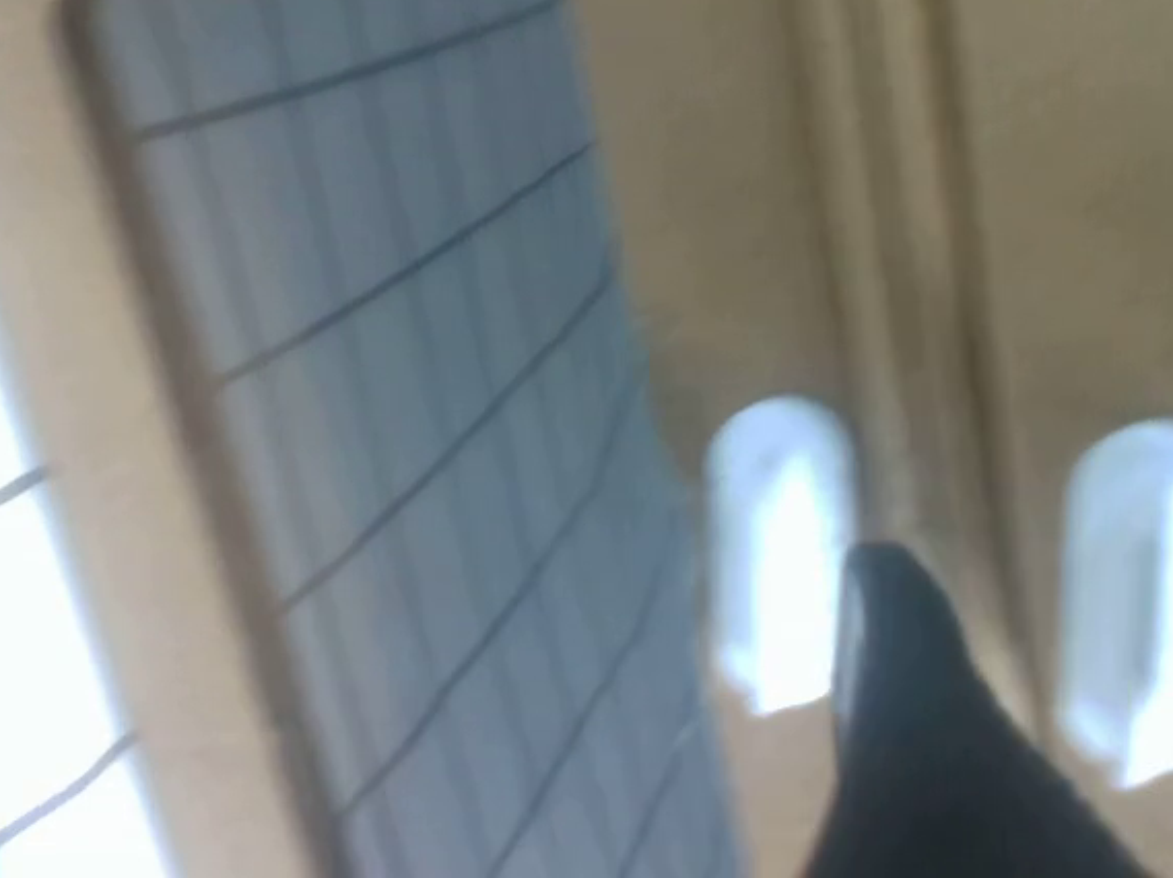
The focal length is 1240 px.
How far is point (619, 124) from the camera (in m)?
0.148
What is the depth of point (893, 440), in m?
0.146
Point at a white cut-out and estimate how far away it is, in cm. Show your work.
Position in the image: (778, 460)
Edges: (778, 396), (790, 705)
Size in the image = sqrt((790 - 778)**2 + (705 - 396)**2) = 309 px
Real size ~ 4.0 cm
Distance = focal length * real size / size in the image = 1240 * 4.0 / 309 = 16.1 cm
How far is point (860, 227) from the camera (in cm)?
14.0
